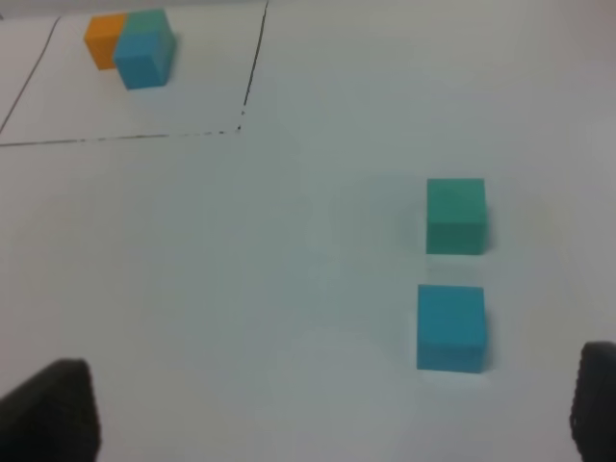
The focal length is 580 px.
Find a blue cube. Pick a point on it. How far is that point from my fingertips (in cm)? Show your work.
Where the fingertips would meet: pixel (322, 377), depth ≈ 12.0 cm
Blue cube: pixel (450, 325), depth ≈ 36.0 cm
Ahead = object depth - fingertip depth = 36.0 - 12.0 = 24.0 cm
Right of the fingertips ≈ 8.4 cm
Down from the fingertips ≈ 2.8 cm
Straight-line distance = √(ahead² + right² + down²) = √(24.0² + 8.4² + 2.8²) = 25.6 cm
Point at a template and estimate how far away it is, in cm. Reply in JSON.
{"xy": [202, 96], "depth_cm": 59.0}
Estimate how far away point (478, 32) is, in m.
0.611
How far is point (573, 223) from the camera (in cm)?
44.4
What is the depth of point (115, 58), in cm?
58.6
